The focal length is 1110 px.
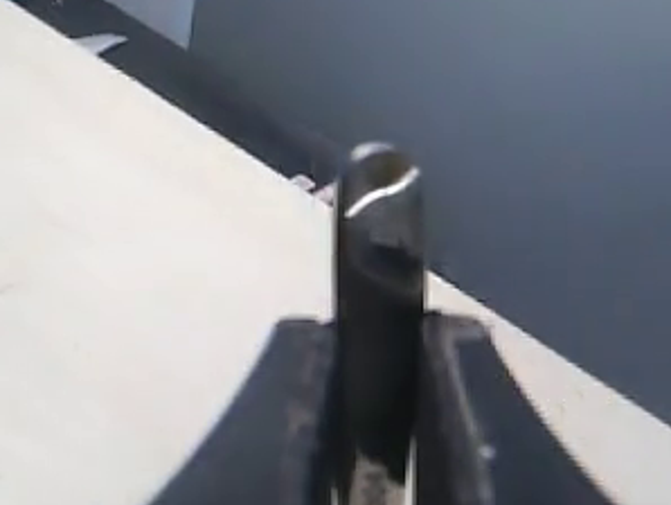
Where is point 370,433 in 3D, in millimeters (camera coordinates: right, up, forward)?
(4, -19, 119)

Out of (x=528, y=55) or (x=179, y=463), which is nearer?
(x=179, y=463)

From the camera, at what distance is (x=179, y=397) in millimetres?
461

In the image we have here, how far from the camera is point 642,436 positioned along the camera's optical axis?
0.501 m

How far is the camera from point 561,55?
0.809 meters

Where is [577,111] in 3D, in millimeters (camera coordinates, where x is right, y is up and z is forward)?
(181, 104, 817)

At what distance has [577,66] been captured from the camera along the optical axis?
80.3 centimetres

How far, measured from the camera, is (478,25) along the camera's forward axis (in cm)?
85.0

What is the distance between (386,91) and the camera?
0.940 metres

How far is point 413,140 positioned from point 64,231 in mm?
453

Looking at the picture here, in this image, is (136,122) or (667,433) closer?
(667,433)

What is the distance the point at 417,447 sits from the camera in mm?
113

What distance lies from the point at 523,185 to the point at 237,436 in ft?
2.628

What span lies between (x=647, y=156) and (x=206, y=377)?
17.32 inches

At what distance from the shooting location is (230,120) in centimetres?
103.1

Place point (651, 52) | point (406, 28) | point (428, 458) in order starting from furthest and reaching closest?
point (406, 28) → point (651, 52) → point (428, 458)

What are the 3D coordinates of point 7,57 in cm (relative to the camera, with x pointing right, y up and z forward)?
(-19.4, 11.6, 66.1)

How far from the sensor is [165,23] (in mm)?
1135

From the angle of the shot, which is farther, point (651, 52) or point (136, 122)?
point (651, 52)

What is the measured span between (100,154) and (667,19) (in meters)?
0.398

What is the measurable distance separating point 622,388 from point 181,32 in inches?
22.15

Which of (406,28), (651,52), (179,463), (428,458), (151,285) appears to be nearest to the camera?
(428,458)

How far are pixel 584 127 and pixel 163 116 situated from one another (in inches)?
13.22
